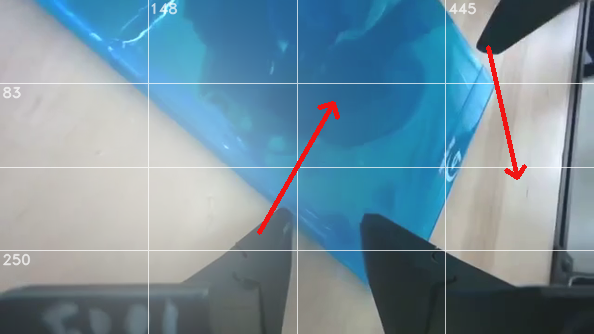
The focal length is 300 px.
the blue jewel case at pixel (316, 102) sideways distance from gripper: 0.003 metres to the left
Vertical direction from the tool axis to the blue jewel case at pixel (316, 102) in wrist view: up
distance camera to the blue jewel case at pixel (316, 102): 0.129 metres
